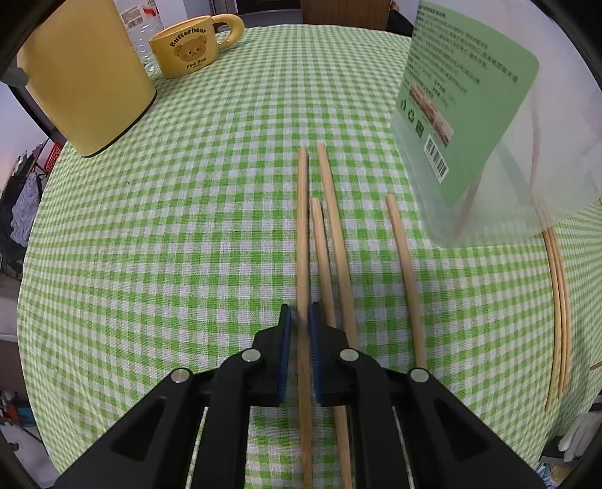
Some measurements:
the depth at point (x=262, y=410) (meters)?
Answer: 0.113 m.
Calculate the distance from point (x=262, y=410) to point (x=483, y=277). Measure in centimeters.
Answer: 18.1 cm.
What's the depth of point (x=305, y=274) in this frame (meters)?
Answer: 0.137 m.
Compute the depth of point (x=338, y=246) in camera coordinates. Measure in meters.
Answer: 0.140 m.
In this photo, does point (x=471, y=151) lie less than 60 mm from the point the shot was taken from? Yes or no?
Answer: No.
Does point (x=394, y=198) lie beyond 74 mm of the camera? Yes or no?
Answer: Yes.
